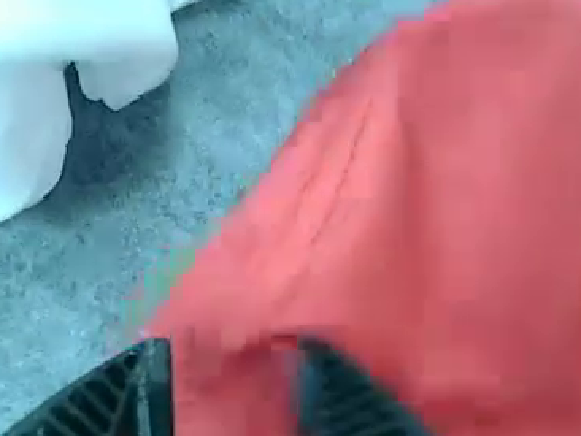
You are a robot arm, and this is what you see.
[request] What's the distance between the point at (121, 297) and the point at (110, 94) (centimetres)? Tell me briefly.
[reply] Looks like 5.8 cm.
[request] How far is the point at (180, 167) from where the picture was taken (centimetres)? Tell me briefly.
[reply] Approximately 20.1 cm.
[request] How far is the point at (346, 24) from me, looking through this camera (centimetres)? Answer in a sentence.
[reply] That's 20.6 cm.
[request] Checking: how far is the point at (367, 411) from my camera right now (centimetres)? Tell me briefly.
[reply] Roughly 10.8 cm.
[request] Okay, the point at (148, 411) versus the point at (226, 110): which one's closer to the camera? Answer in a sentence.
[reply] The point at (148, 411) is nearer the lens.
